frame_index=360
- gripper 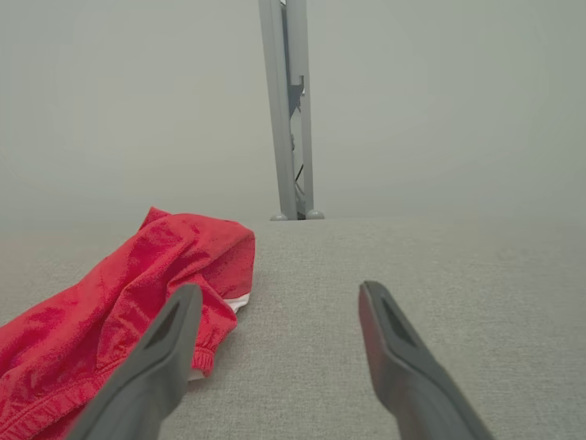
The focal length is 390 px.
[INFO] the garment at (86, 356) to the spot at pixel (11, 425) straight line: 2.1 inches.
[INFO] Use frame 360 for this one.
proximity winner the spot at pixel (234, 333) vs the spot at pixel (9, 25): The spot at pixel (234, 333).
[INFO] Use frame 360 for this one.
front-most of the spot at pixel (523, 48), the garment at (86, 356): The garment at (86, 356).
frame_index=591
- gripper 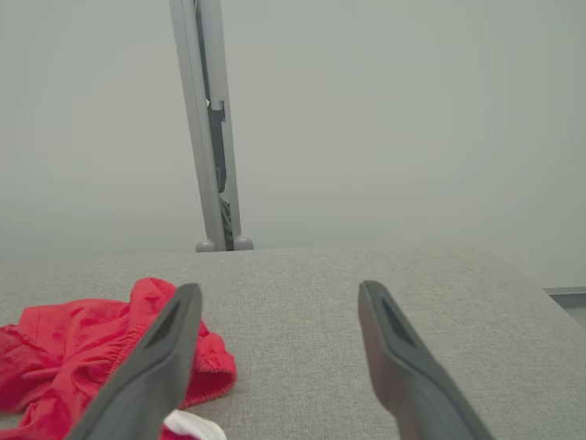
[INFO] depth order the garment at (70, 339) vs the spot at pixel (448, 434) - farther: The garment at (70, 339).
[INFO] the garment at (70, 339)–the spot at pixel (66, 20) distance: 21.3 inches.
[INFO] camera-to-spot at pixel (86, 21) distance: 23.6 inches.
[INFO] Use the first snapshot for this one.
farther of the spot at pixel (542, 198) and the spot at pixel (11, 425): The spot at pixel (542, 198).
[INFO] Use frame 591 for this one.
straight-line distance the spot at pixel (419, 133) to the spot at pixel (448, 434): 28.0 inches.
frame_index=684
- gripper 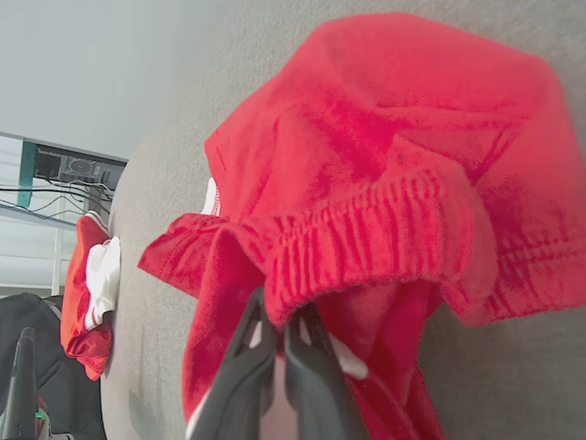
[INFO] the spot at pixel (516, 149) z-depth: 4.6 inches.
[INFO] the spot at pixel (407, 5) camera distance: 7.4 inches.
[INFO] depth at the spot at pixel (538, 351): 4.7 inches.
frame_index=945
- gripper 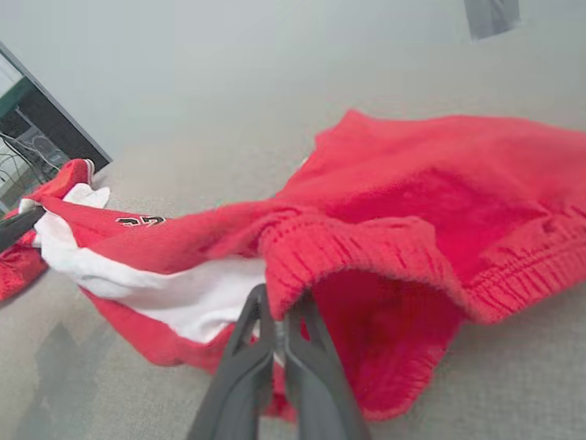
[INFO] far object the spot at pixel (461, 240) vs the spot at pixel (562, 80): The spot at pixel (562, 80).
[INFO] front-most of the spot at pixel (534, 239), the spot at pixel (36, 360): The spot at pixel (534, 239).
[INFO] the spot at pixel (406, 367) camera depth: 6.4 inches.
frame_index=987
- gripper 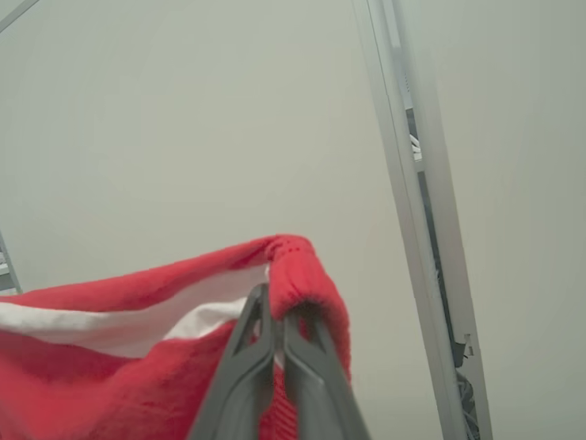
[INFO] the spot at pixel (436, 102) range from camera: 20.8 inches.
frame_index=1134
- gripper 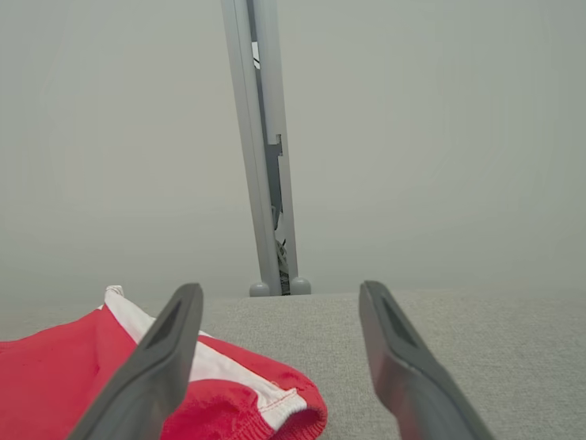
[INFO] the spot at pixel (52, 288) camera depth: 29.1 inches.
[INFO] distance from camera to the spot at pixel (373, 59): 23.4 inches.
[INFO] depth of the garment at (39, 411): 9.6 inches.
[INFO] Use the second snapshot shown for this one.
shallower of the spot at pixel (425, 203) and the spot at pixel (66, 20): The spot at pixel (66, 20).
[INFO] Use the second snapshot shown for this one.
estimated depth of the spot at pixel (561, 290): 35.2 inches.
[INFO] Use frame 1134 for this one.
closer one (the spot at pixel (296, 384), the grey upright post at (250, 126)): The spot at pixel (296, 384).
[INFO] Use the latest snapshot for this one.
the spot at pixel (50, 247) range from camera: 28.0 inches.
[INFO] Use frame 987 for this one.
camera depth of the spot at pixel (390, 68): 21.4 inches.
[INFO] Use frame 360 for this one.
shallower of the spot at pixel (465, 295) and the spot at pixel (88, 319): The spot at pixel (88, 319).
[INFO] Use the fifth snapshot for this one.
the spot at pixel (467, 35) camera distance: 19.6 inches.
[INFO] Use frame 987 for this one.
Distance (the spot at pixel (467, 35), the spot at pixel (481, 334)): 15.6 inches.
